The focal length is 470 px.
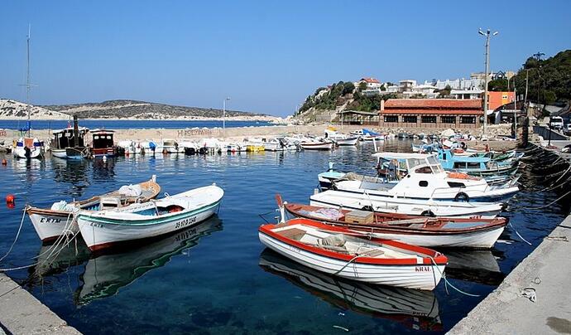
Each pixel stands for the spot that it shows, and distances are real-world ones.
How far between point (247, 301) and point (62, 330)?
4870mm

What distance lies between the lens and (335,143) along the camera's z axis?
66.3 meters

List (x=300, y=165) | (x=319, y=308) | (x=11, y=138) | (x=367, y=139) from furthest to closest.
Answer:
(x=367, y=139) → (x=11, y=138) → (x=300, y=165) → (x=319, y=308)

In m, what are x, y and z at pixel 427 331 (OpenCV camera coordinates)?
(3.07, 3.53, 10.20)

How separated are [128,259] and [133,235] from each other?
103 centimetres

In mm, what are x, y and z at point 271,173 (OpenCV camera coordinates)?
(-1059, 482, 36625)

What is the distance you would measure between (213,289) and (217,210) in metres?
9.03

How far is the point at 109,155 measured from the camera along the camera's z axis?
155 feet

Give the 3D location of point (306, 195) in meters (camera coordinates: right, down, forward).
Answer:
(1.21, 1.59, 27.06)

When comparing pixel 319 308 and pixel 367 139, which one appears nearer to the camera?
pixel 319 308

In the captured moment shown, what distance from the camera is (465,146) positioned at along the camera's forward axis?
4609 cm

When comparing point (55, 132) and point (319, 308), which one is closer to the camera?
point (319, 308)

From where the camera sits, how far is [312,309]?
11.3 meters

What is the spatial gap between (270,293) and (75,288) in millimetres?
5282

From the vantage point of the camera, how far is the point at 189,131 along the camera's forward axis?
6719 cm

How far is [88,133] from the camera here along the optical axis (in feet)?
193

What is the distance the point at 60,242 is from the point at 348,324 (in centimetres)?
1078

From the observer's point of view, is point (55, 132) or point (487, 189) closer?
point (487, 189)

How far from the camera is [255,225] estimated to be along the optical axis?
19.6 metres

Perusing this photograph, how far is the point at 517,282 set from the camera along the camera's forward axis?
9812 millimetres

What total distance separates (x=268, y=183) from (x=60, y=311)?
20518mm

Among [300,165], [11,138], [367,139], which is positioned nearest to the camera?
[300,165]

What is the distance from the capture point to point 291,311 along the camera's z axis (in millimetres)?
11203
